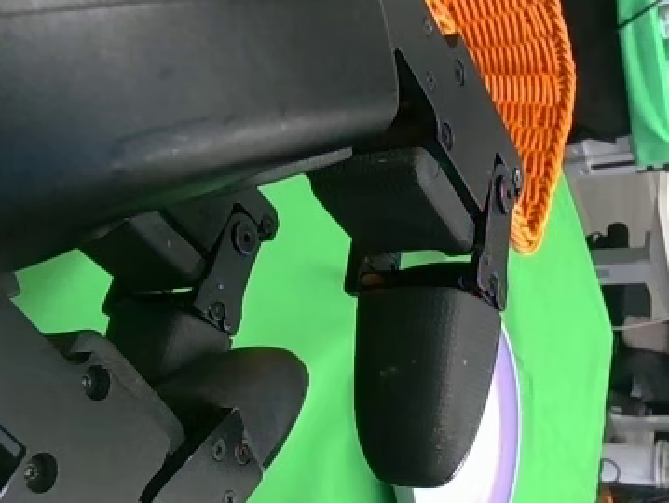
The distance from the plate at (483, 494) to the point at (647, 492) is 2.570 m.
The camera sees the plate at (483, 494) at a depth of 0.521 m.
The point at (647, 492) has a depth from the camera of 2.698 m.
Of the point at (559, 151) and the point at (653, 408), the one sitting further away is the point at (653, 408).
The point at (656, 390) is at a depth of 1.969 m.
From the point at (625, 127) to the point at (656, 390) it is 1.189 m.
